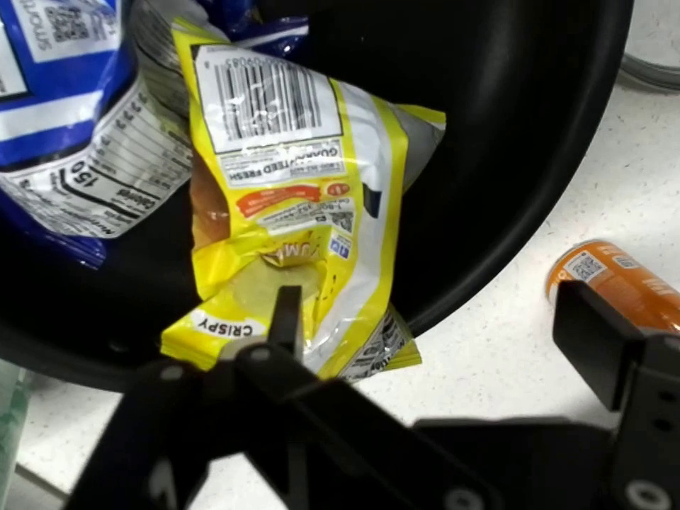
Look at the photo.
Say the depth of the yellow snack bag located at (300, 163). Answer: Roughly 17.0 centimeters from the viewpoint.
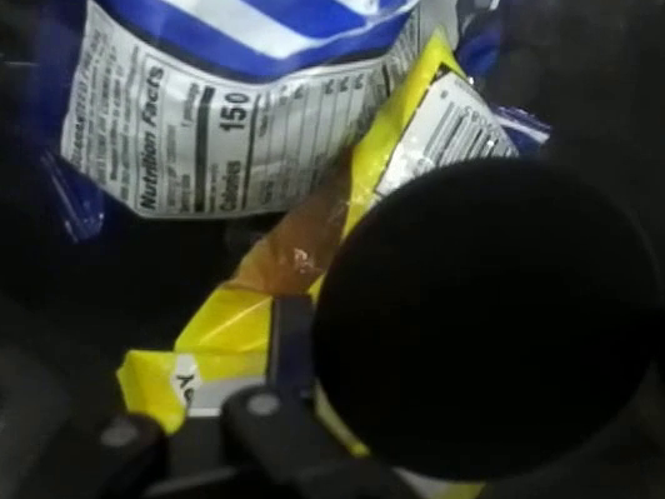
Say the depth of the blue snack bag located at (251, 30). Answer: Roughly 19.3 centimeters from the viewpoint.
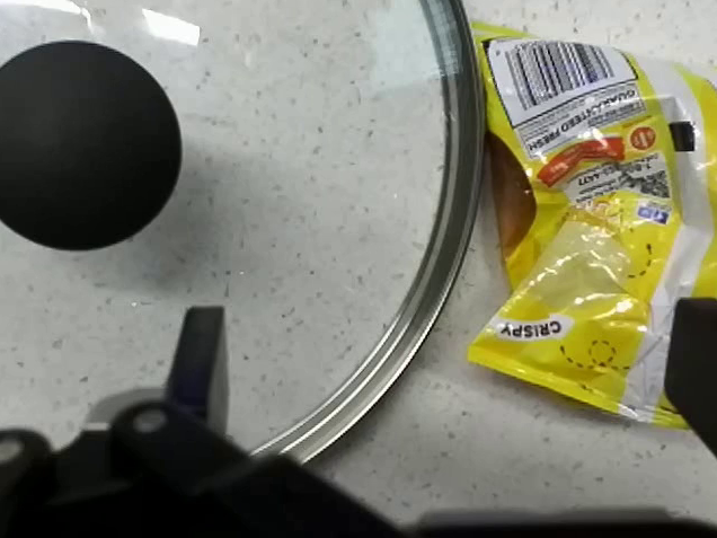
Say the depth of the black knob located at (76, 147). Answer: Roughly 22.1 centimeters from the viewpoint.
